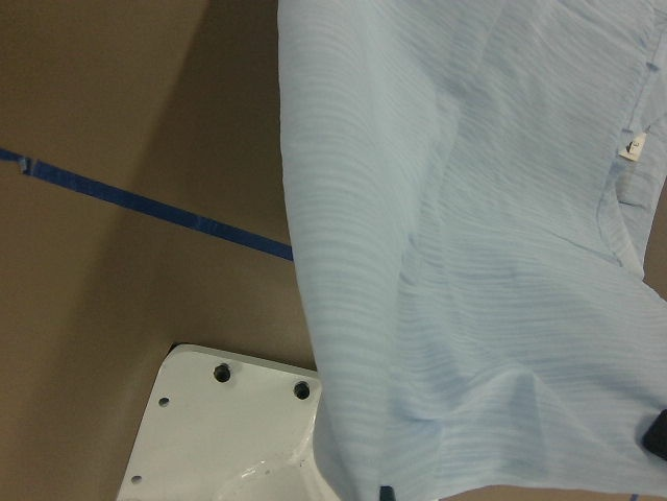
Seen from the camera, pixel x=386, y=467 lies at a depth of 22.5 centimeters.
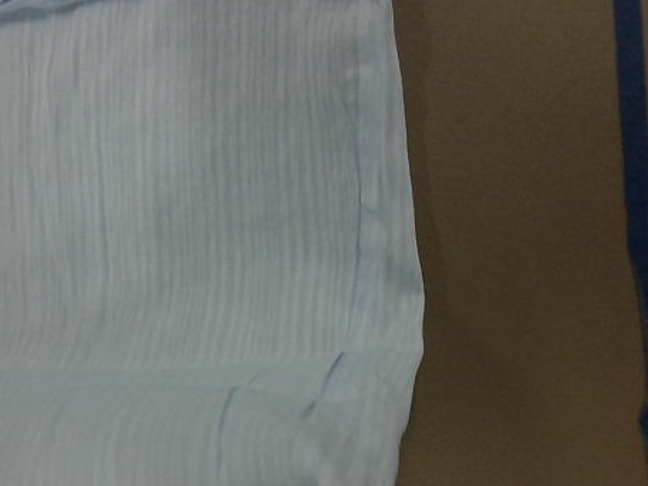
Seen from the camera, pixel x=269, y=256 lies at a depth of 28.0 centimeters.
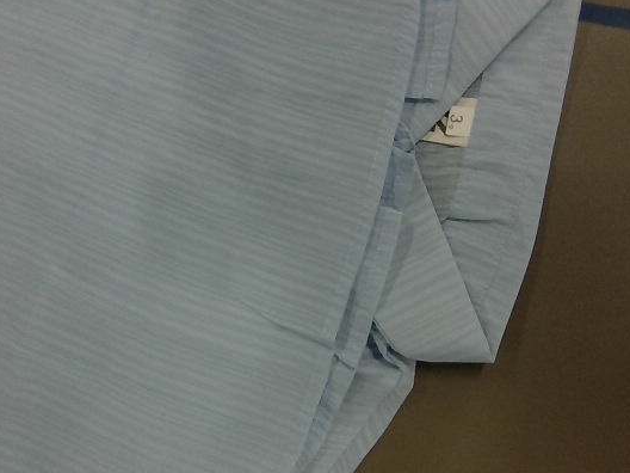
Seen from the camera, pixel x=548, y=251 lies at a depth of 26.8 centimeters.
